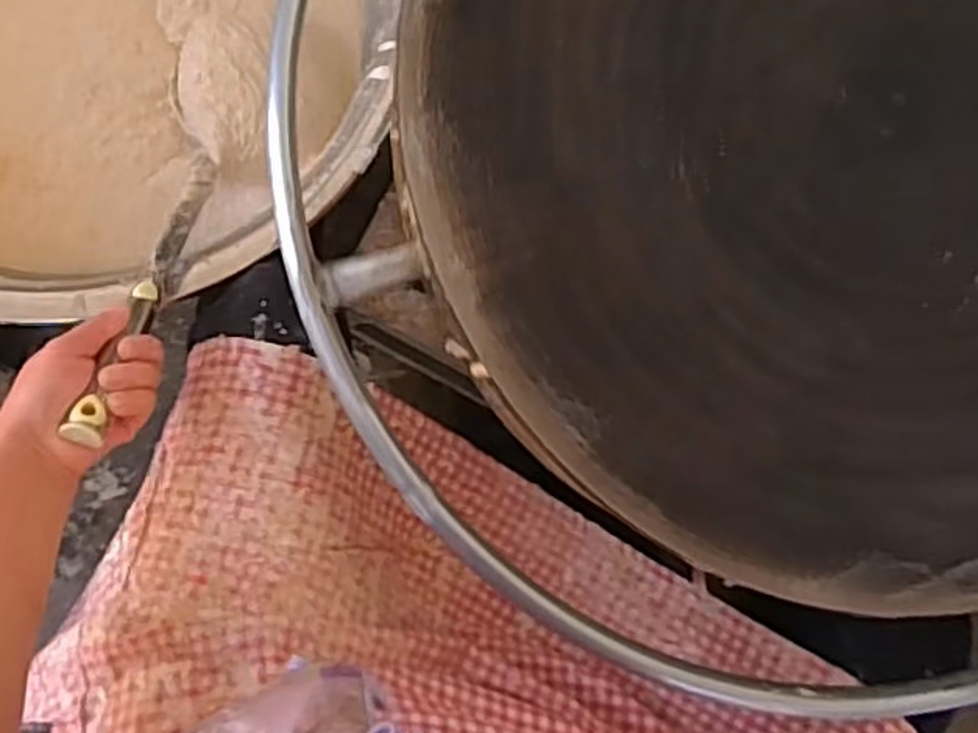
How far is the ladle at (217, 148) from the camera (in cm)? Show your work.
Endpoints: (212, 5), (100, 448)
Real span: about 31.9 cm
Span in pixels = sqrt((212 - 100)^2 + (448 - 5)^2) = 457 px
Focal length: about 880 px
Depth = focal length * real span / span in pixels = 880 * 31.9 / 457 = 61.4 cm
